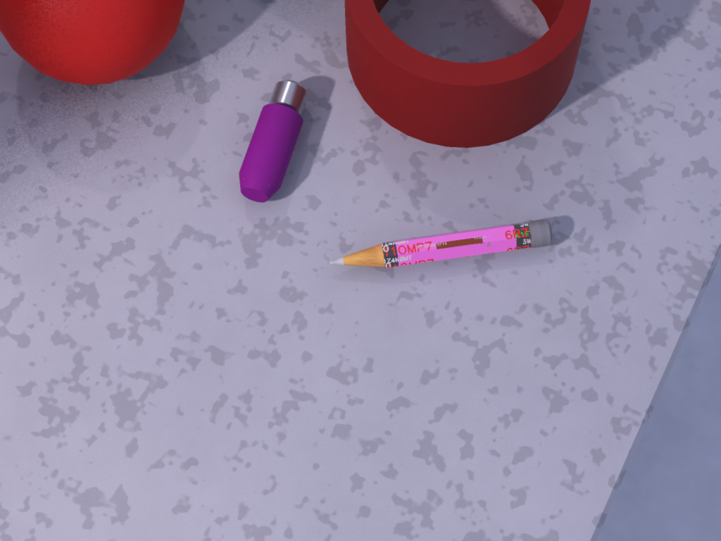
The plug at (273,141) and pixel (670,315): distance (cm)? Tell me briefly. It's about 16.7 centimetres.
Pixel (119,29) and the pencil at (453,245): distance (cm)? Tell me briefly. It's about 15.1 centimetres.
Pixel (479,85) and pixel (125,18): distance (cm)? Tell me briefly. It's about 13.6 centimetres.
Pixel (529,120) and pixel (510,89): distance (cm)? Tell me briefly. It's about 3.5 centimetres.
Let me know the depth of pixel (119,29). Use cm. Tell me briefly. Pixel (119,29) sits about 52.2 centimetres away.
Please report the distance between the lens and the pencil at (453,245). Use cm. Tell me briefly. It's roughly 52.9 centimetres from the lens.
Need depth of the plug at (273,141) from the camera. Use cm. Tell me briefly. The plug at (273,141) sits about 54.0 centimetres away.
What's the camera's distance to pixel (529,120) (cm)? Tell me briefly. 55.2 centimetres from the camera.
